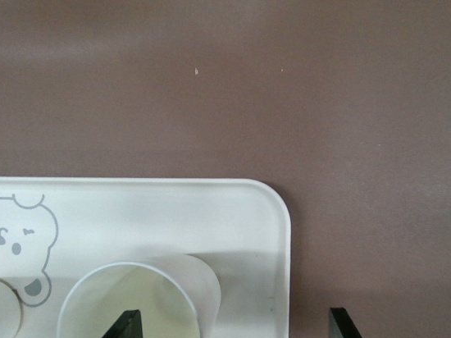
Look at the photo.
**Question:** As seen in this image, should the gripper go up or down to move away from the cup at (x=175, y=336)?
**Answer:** up

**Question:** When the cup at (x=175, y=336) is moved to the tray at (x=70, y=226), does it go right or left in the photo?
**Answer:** left

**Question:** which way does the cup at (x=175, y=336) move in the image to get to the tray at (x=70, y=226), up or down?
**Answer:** up

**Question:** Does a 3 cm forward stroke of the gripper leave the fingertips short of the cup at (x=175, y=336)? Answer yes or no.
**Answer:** Yes

